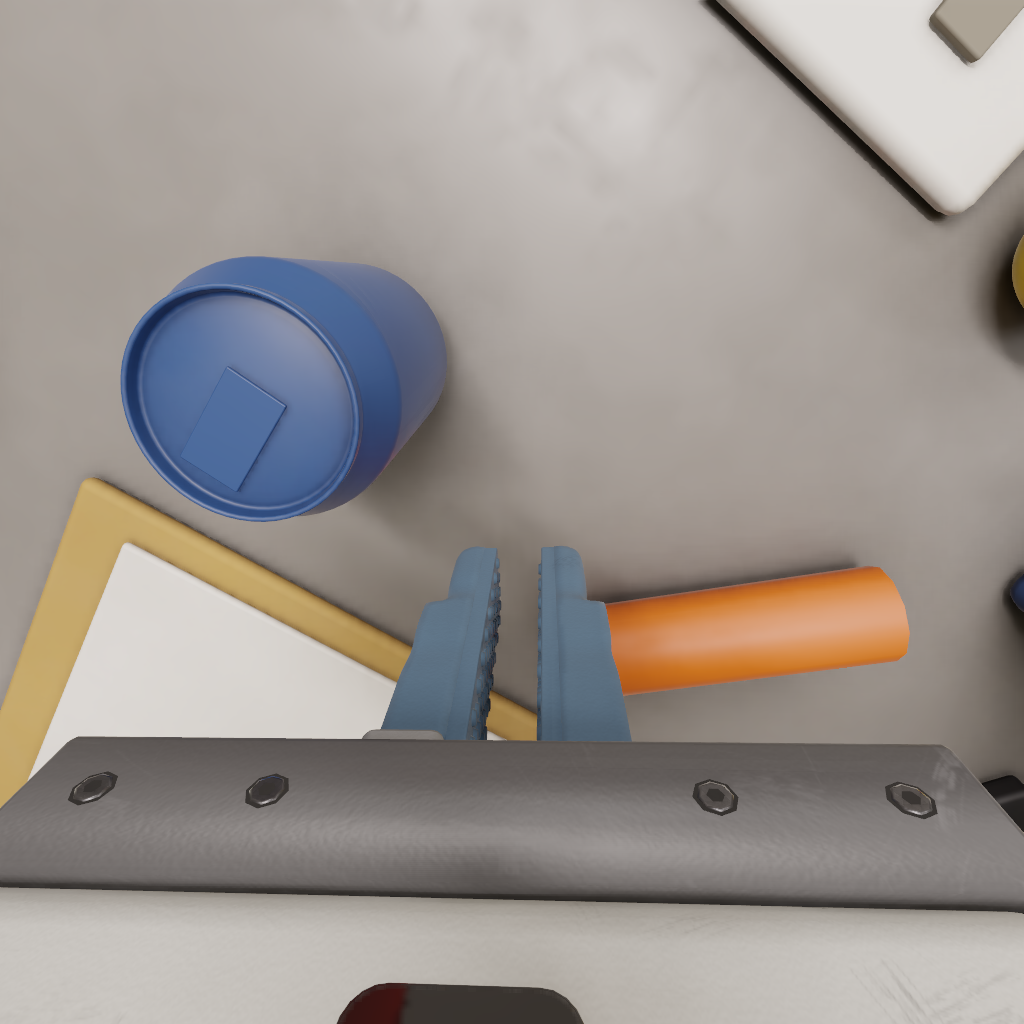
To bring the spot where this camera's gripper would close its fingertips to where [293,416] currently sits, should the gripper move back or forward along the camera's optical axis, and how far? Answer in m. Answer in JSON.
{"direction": "back", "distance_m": 0.037}

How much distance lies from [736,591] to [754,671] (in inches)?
1.16

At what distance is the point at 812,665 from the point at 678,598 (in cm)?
5.2

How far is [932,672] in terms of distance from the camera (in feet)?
0.832

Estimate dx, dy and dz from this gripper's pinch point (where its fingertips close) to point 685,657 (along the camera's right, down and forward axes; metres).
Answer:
(0.061, 0.034, 0.053)

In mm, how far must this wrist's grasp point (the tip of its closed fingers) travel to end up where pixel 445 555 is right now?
86

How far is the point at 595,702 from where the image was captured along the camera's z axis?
0.324ft

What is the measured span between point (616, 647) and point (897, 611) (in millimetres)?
98

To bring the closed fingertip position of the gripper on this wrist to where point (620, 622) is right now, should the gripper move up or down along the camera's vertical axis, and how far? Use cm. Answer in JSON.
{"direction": "down", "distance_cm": 2.3}

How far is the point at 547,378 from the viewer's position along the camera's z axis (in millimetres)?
216

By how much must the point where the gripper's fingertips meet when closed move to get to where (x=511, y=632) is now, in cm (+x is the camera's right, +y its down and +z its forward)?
(-0.2, 3.4, 9.3)

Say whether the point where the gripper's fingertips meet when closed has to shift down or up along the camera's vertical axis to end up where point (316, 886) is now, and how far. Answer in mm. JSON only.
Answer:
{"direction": "down", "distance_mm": 18}

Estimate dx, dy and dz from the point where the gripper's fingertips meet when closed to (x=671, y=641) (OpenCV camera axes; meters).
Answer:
(0.056, 0.029, 0.053)

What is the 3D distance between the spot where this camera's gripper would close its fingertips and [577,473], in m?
0.077

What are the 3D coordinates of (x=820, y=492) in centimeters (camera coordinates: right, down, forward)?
(11.8, -0.7, 22.7)

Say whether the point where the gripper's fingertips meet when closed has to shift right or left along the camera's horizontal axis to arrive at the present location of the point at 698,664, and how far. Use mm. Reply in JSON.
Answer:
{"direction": "right", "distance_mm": 65}

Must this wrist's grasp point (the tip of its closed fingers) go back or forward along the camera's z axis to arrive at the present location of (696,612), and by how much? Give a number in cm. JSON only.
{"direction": "forward", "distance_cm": 5.6}

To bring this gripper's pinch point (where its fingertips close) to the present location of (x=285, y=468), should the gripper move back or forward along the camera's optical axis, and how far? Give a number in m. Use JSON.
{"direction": "back", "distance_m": 0.033}

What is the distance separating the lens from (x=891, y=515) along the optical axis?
229 mm

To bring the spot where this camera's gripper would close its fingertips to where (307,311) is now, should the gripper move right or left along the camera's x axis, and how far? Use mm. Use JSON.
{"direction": "left", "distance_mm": 43}
